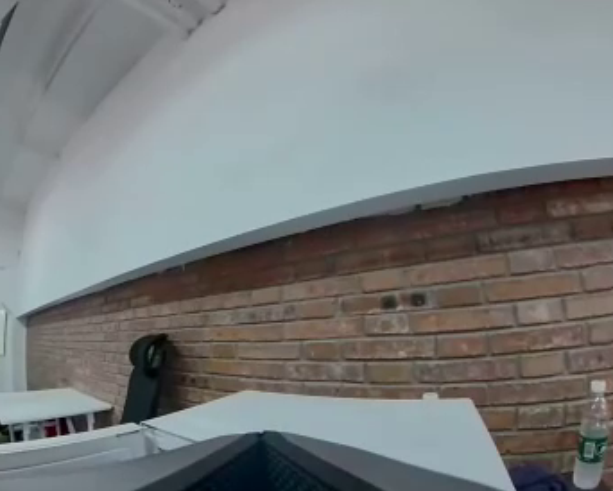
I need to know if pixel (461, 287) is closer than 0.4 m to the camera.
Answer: No
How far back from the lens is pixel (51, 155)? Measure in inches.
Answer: Around 84.9 in
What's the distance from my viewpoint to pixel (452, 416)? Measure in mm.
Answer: Around 305 mm
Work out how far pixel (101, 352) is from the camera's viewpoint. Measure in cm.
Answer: Around 122.9 cm
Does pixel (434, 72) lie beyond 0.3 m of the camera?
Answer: Yes
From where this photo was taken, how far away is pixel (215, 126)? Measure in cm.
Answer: Around 93.9 cm
